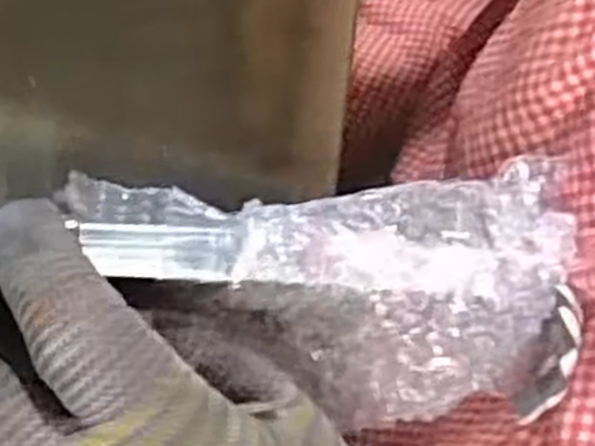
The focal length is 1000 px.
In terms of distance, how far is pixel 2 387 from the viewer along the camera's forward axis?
0.209 m

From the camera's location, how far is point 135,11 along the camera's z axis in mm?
318

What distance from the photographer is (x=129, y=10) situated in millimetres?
318

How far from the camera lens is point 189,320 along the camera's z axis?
24.7cm

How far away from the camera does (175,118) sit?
313 mm

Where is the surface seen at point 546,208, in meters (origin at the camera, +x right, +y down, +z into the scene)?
(0.061, -0.004, 0.275)

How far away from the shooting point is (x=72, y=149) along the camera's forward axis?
0.983 feet

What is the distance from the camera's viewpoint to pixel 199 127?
0.314 meters

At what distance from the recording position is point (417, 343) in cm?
25.6

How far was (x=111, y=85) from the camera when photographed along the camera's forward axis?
310mm
